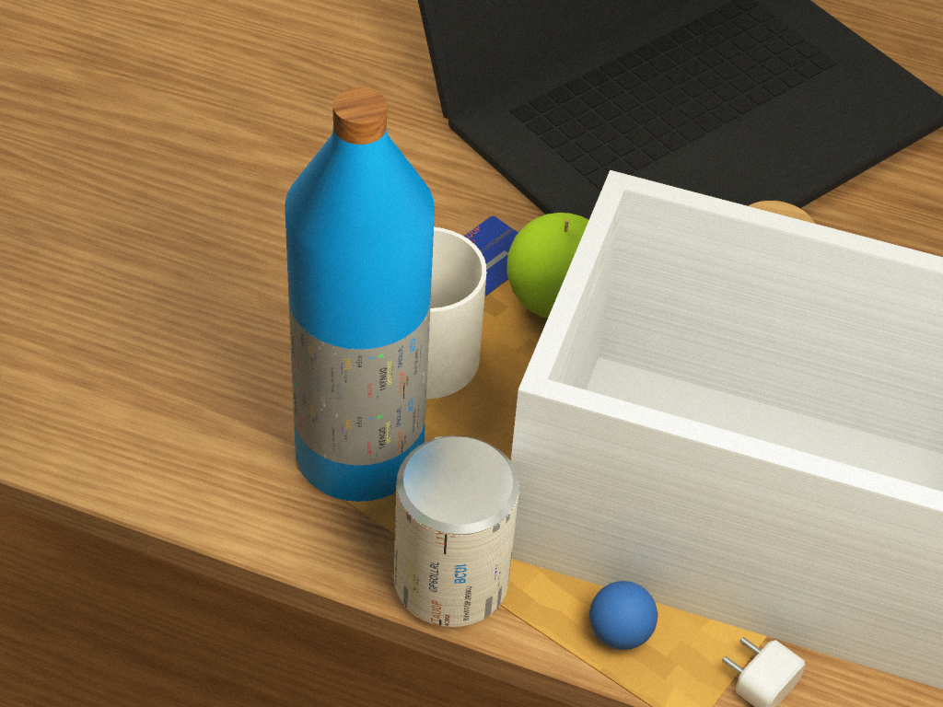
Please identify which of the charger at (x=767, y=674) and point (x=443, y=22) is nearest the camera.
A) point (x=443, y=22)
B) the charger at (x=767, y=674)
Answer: B
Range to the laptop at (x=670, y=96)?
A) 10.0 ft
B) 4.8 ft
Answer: B
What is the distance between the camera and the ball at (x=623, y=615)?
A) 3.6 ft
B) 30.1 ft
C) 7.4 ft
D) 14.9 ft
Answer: A
